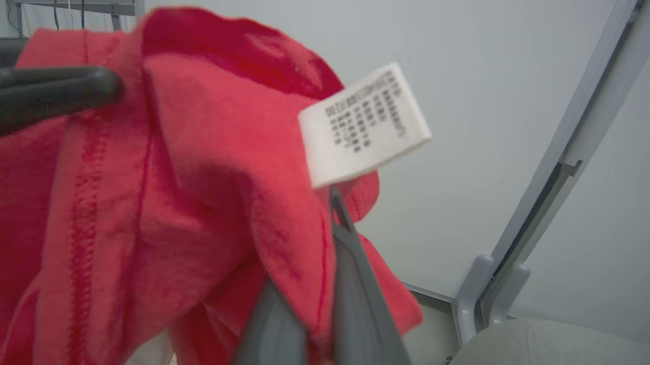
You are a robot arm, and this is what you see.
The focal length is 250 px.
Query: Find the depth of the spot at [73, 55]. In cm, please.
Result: 7.9 cm
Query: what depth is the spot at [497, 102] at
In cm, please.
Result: 44.9 cm
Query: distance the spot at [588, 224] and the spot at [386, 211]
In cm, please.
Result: 40.5 cm
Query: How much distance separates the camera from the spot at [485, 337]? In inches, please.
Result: 13.8 in
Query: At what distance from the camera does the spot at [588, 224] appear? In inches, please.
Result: 18.6 in
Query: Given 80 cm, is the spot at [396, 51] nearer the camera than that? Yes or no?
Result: yes
